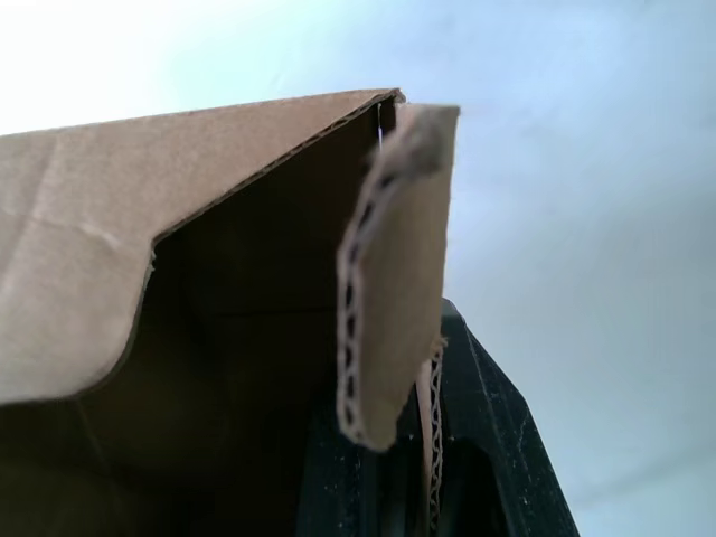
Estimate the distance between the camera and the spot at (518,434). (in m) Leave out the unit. 0.064
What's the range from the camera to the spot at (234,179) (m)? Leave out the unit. 0.054
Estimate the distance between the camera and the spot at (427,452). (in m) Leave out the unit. 0.062
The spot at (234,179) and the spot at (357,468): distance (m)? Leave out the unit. 0.042
